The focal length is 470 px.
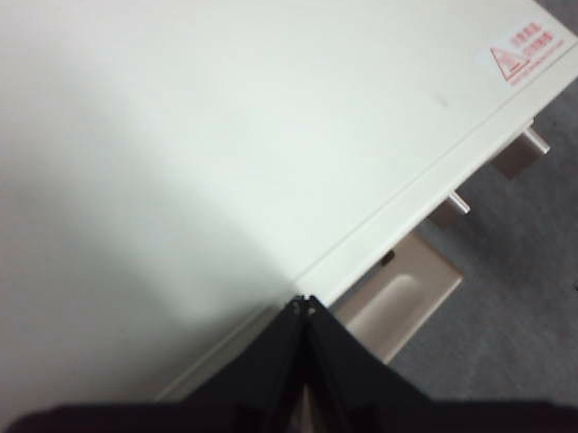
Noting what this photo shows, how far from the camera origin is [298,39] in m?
0.182

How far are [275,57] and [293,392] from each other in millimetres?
122

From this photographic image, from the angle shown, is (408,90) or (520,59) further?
(520,59)

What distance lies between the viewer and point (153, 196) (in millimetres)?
146

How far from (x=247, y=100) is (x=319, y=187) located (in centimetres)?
4.0

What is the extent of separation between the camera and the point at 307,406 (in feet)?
0.413

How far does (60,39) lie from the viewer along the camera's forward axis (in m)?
0.159

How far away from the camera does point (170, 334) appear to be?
13.2 cm

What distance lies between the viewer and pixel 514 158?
0.835 feet

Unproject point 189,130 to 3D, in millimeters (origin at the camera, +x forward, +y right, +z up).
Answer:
(156, -33, 28)

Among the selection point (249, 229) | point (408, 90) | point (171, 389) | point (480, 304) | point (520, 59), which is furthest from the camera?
point (480, 304)

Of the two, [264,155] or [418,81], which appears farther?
[418,81]

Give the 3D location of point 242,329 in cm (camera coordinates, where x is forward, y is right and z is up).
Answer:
(13.6, -1.3, -3.3)

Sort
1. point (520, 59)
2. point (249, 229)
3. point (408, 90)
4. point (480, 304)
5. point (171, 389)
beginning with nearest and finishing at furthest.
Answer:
point (171, 389) < point (249, 229) < point (408, 90) < point (520, 59) < point (480, 304)

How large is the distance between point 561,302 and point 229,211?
369 millimetres

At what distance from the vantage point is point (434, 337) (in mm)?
367

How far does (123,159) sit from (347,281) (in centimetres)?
7.9

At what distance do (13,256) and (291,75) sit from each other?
0.351 feet

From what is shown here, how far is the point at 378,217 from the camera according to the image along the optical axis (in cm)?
16.0

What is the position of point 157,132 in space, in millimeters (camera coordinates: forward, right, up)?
(154, -42, 27)

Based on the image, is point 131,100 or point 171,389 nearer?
point 171,389

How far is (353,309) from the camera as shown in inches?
6.21

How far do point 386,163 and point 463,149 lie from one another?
0.113 ft
